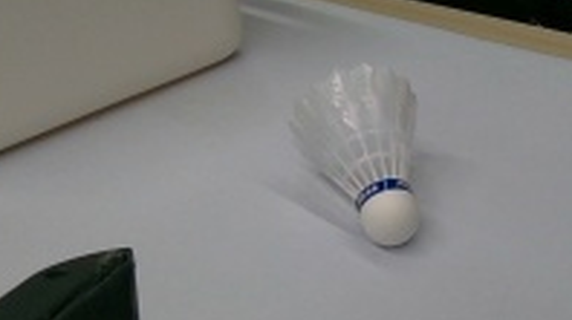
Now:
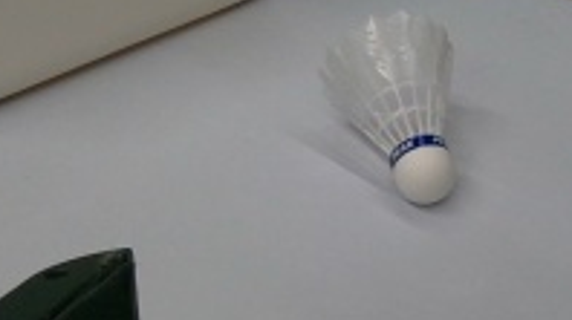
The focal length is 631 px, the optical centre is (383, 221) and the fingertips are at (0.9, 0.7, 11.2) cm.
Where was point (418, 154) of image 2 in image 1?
[383, 197]
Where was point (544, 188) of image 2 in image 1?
[508, 228]
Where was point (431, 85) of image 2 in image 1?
[394, 132]
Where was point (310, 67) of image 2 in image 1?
[281, 120]
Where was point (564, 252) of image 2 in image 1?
[527, 287]
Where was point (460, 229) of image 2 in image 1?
[427, 269]
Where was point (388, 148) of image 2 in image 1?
[354, 193]
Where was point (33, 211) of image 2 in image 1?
[9, 262]
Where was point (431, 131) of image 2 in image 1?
[395, 175]
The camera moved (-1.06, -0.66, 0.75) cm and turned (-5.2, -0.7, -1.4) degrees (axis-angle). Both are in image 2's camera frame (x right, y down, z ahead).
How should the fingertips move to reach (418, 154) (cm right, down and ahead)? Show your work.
Same point in image 1: (383, 197)
Lens distortion: small
Without the rotation = (383, 197) rotated by (5.2, 0.7, 1.4) degrees = (392, 139)
Parallax in x = 392 - 418 = -26 px
Pixels from centre = 392 - 383 = 9 px
Depth = (focal length * move right - pixels from centre * move ahead) / parallax = (631 * (-1.06) - 9 * 0.75) / (-26) = (-668.86 - 6.75) / (-26) = -675.61 / (-26) = 26.0 cm
Right of the camera = (x - centre x) * depth / focal length = (418 - 383) * 26.0 / 631 = 1.4 cm
Down from the camera = (y - centre y) * depth / focal length = (154 - 221) * 26.0 / 631 = -2.8 cm
From the fingertips = (right, down, depth) - fingertips = (1.4, -2.8, 26.0) - (0.9, 0.7, 11.2) = (0.5, -3.5, 14.8) cm
Between the fingers? no
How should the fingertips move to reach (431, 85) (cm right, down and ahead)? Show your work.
Same point in image 1: (394, 132)
Lens distortion: small
Without the rotation = (394, 132) rotated by (5.2, 0.7, 1.4) degrees = (405, 73)
Parallax in x = 405 - 431 = -26 px
Pixels from centre = 405 - 383 = 22 px
Depth = (focal length * move right - pixels from centre * move ahead) / parallax = (631 * (-1.06) - 22 * 0.75) / (-26) = (-668.86 - 16.5) / (-26) = -685.36 / (-26) = 26.4 cm
Right of the camera = (x - centre x) * depth / focal length = (431 - 383) * 26.4 / 631 = 2.0 cm
Down from the camera = (y - centre y) * depth / focal length = (85 - 221) * 26.4 / 631 = -5.7 cm
From the fingertips = (right, down, depth) - fingertips = (2.0, -5.7, 26.4) - (0.9, 0.7, 11.2) = (1.1, -6.4, 15.2) cm
Between the fingers? no
